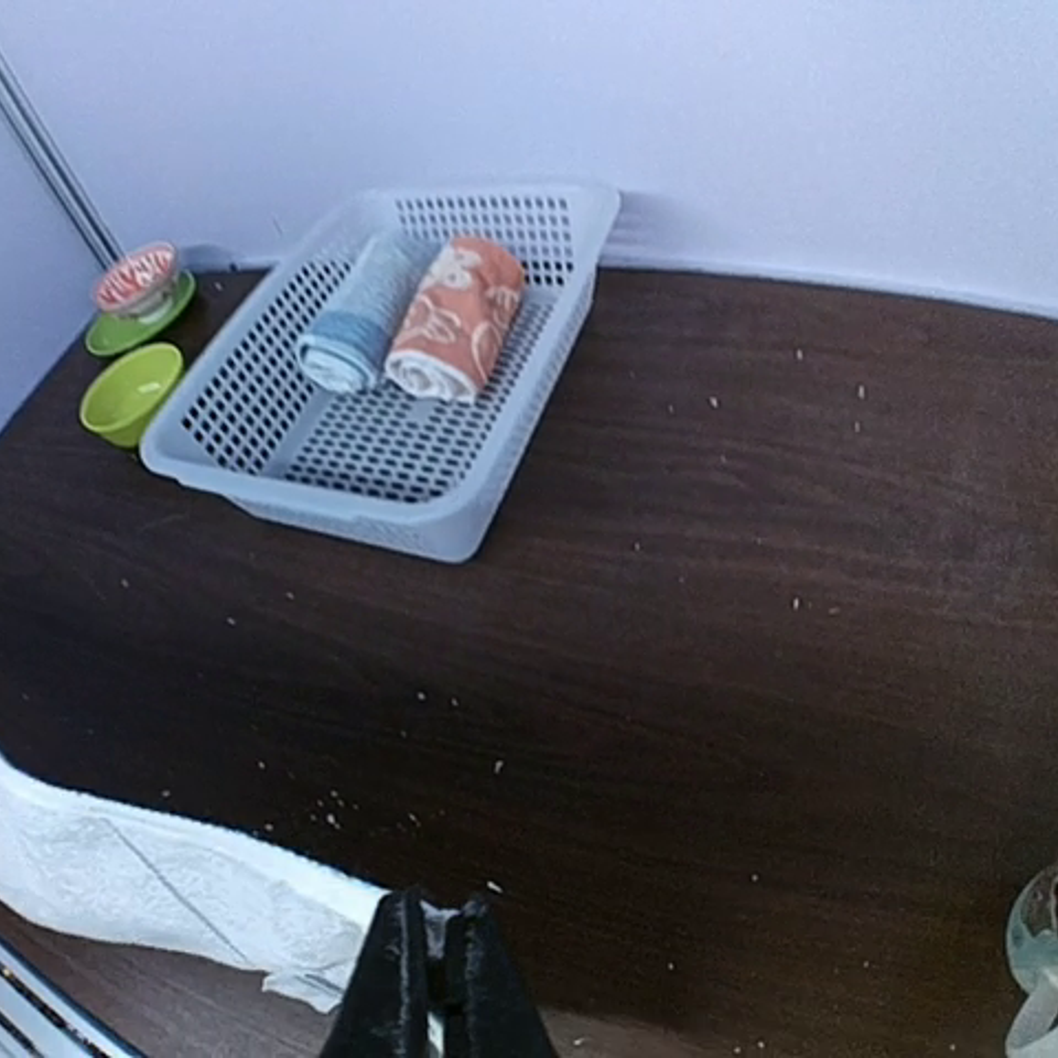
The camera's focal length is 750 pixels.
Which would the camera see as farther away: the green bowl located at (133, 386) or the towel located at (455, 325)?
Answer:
The green bowl lies farther out.
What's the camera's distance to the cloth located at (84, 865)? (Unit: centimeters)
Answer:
15.1 centimeters, roughly.
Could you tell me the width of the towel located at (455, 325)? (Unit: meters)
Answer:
Probably around 0.075 meters.
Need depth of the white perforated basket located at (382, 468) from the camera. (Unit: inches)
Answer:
Its depth is about 21.7 inches.
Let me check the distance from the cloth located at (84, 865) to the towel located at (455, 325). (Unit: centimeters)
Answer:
About 47.1 centimeters, straight-line.
